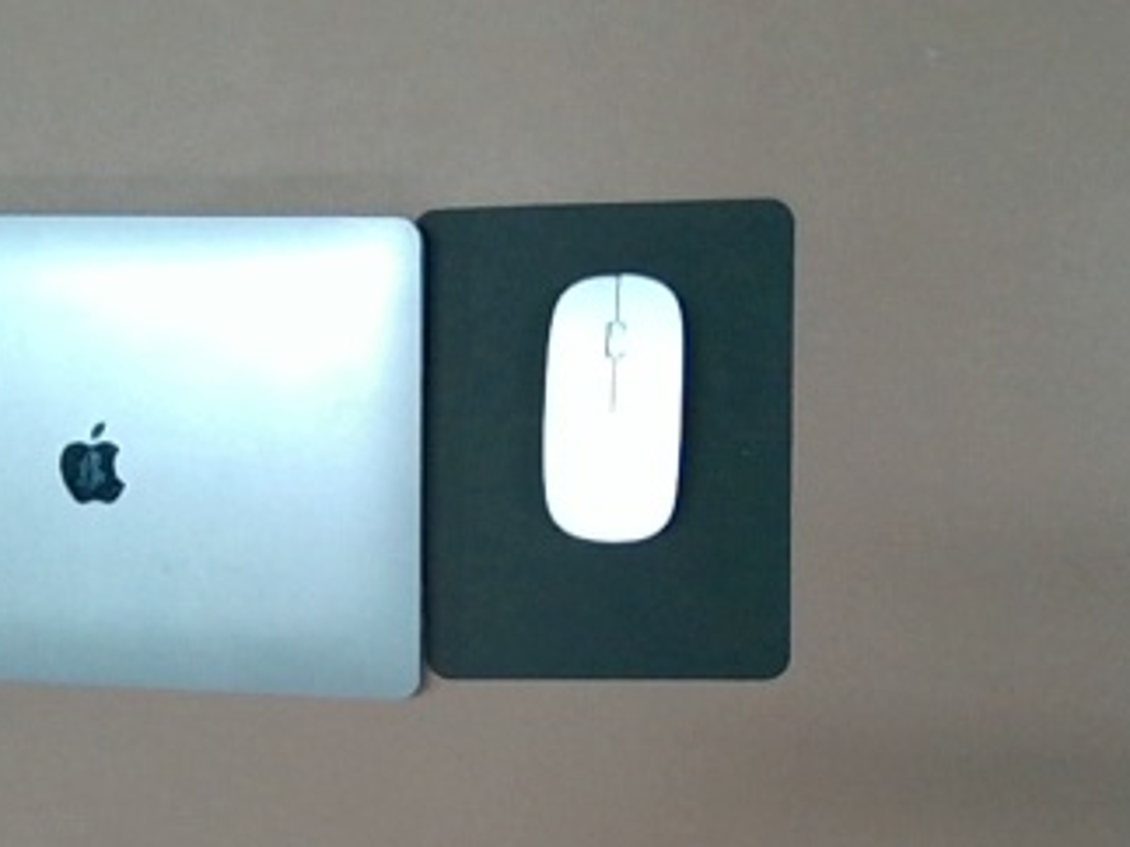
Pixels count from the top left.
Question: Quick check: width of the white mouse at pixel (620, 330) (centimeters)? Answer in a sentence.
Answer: Edge to edge, the white mouse at pixel (620, 330) spans 5.7 cm.

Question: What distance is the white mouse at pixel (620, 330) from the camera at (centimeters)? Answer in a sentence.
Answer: The distance from the camera to the white mouse at pixel (620, 330) is 56.9 cm.

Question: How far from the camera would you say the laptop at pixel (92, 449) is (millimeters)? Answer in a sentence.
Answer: The depth of the laptop at pixel (92, 449) is 610 mm.

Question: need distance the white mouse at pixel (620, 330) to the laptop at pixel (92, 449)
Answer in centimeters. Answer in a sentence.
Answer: As the crow flies, the white mouse at pixel (620, 330) to the laptop at pixel (92, 449) is 24.3 cm.

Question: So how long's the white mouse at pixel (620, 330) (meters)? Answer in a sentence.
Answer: The estimate for the length of the white mouse at pixel (620, 330) is 0.111 m.

